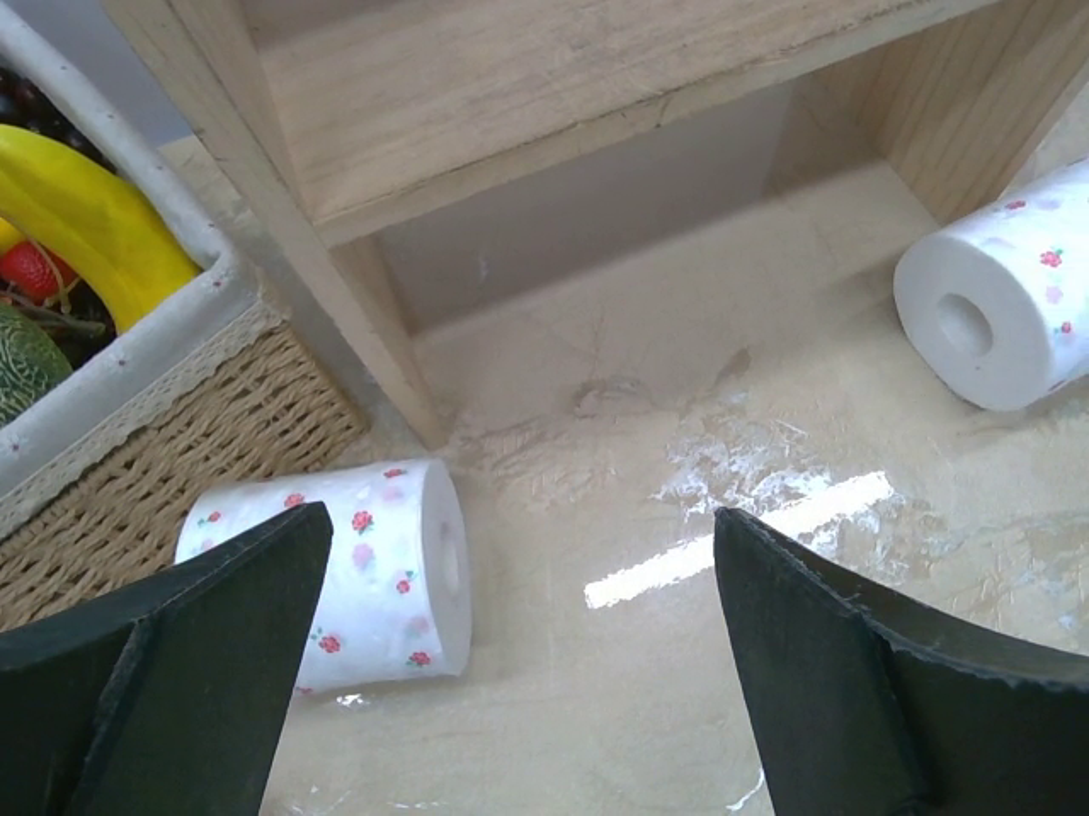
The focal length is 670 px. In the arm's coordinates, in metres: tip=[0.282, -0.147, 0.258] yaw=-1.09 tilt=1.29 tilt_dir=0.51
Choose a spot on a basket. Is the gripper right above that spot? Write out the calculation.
Basket: pixel (269, 415)
Where the gripper would land: (580, 645)
Error right in the picture ≈ -0.160 m
Error up in the picture ≈ 0.109 m
Picture right, in the arm's axes = (cos(yaw), sin(yaw)) = (cos(-1.09), sin(-1.09)) = (0.462, -0.887)
Picture up, in the arm's axes = (-sin(yaw), cos(yaw)) = (0.887, 0.462)
Move = error right × picture right + error up × picture up = -0.160 × (0.462, -0.887) + 0.109 × (0.887, 0.462) = (0.023, 0.192) m
Goal = tip + move = (0.282, -0.147) + (0.023, 0.192) = (0.305, 0.045) m
Length of the move = √(0.023² + 0.192²) = 0.193 m
Lined up (within 0.02 m)? 0.193 ≥ 0.02, so no
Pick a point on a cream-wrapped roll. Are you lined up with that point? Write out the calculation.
Cream-wrapped roll: pixel (395, 611)
Where the gripper would land: (580, 645)
Error right in the picture ≈ -0.076 m
Error up in the picture ≈ 0.004 m
Picture right, in the arm's axes = (cos(yaw), sin(yaw)) = (cos(-1.09), sin(-1.09)) = (0.462, -0.887)
Picture up, in the arm's axes = (-sin(yaw), cos(yaw)) = (0.887, 0.462)
Move = error right × picture right + error up × picture up = -0.076 × (0.462, -0.887) + 0.004 × (0.887, 0.462) = (-0.032, 0.069) m
Goal = tip + move = (0.282, -0.147) + (-0.032, 0.069) = (0.250, -0.078) m
Length of the move = √((-0.032)² + 0.069²) = 0.076 m
Lined up (within 0.02 m)? 0.076 ≥ 0.02, so no
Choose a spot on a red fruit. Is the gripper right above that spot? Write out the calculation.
Red fruit: pixel (24, 267)
Where the gripper would land: (580, 645)
Error right in the picture ≈ -0.307 m
Error up in the picture ≈ 0.195 m
Picture right, in the arm's axes = (cos(yaw), sin(yaw)) = (cos(-1.09), sin(-1.09)) = (0.462, -0.887)
Picture up, in the arm's axes = (-sin(yaw), cos(yaw)) = (0.887, 0.462)
Move = error right × picture right + error up × picture up = -0.307 × (0.462, -0.887) + 0.195 × (0.887, 0.462) = (0.031, 0.362) m
Goal = tip + move = (0.282, -0.147) + (0.031, 0.362) = (0.313, 0.215) m
Length of the move = √(0.031² + 0.362²) = 0.363 m
Lined up (within 0.02 m)? 0.363 ≥ 0.02, so no
